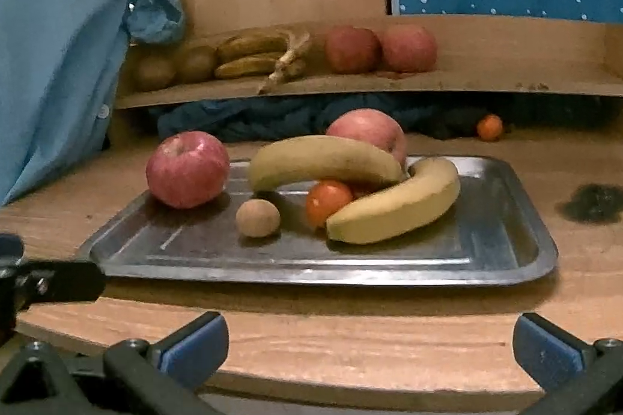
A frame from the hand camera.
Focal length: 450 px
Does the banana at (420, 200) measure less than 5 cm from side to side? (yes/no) yes
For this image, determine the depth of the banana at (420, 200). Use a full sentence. The distance from the camera to the banana at (420, 200) is 27 cm.
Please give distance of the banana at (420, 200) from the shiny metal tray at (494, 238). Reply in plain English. Straight-line distance, the banana at (420, 200) to the shiny metal tray at (494, 238): 5 cm.
